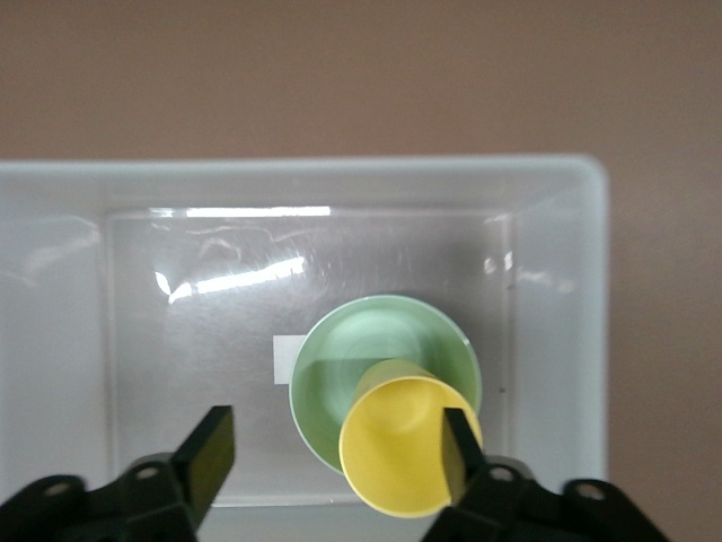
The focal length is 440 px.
Estimate how far from the lens the point at (486, 494) is. Use inches. Answer in a sentence.
Answer: Its depth is about 4.1 in.
In terms of depth, which comes first from the camera: the point at (80, 294) or the point at (218, 413)? Answer in a sentence.
Answer: The point at (218, 413) sits closer.
Depth of the bowl located at (372, 339) from the viewer in inches? Tell me briefly.
Answer: Estimated at 12.7 in.
What is the distance between the camera and the point at (470, 219) in inches? Tell me briefly.
Answer: Looks like 12.7 in.
